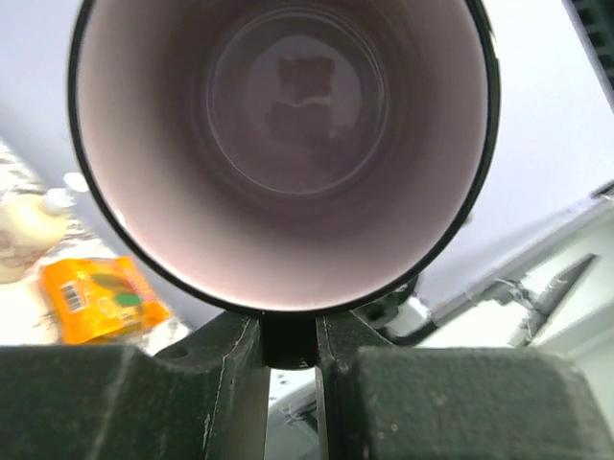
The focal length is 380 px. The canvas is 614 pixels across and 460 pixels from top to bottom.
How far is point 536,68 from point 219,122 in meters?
0.743

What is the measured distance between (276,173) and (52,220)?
19.17 inches

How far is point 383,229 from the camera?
0.368ft

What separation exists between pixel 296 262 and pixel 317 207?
3.1cm

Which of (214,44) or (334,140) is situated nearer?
(214,44)

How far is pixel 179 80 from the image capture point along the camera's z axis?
114mm

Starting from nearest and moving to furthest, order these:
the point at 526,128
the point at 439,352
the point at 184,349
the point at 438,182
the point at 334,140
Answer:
1. the point at 439,352
2. the point at 184,349
3. the point at 438,182
4. the point at 334,140
5. the point at 526,128

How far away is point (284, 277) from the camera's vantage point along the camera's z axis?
107 mm

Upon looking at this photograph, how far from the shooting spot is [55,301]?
0.551 m

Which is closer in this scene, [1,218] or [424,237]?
[424,237]

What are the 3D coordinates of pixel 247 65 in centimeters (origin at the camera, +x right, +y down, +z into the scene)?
(-2.1, -5.9, 13.0)

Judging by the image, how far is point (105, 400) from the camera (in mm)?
31

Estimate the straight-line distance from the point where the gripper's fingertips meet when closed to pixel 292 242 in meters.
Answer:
0.031

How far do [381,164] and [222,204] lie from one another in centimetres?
5.7

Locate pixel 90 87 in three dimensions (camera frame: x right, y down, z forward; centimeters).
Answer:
(-5.0, -3.3, 8.5)

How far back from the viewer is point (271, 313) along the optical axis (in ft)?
0.315

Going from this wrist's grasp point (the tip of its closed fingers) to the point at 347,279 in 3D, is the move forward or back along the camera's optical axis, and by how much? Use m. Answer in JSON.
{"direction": "back", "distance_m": 0.048}

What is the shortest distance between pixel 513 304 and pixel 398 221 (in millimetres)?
804

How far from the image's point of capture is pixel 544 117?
701 millimetres

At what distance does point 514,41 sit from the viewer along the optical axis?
25.84 inches

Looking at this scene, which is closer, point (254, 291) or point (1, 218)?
point (254, 291)

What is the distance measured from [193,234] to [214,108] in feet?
0.163

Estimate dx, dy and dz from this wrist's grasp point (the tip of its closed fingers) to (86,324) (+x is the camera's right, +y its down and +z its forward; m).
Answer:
(-0.318, 0.112, 0.393)

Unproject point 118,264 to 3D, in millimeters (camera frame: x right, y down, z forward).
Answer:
(-335, 52, 655)

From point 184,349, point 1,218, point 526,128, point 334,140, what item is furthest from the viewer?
point 526,128

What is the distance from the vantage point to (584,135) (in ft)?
2.335

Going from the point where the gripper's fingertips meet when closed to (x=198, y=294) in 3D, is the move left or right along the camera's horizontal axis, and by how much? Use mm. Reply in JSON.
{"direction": "left", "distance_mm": 22}
